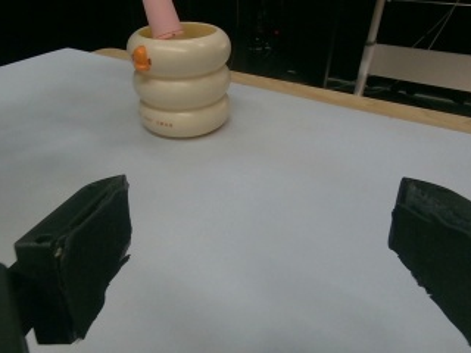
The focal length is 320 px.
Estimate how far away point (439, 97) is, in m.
1.845
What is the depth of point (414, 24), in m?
1.558
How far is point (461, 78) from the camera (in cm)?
140.8
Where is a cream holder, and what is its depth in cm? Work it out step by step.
Pixel: (181, 80)
Endpoints: (177, 36), (189, 136)
Span in the image = sqrt((189 - 177)**2 + (136 - 36)**2) = 101 px
Actual span ~ 9.4 cm
Depth = focal length * actual span / span in the image = 320 * 9.4 / 101 = 29.8 cm
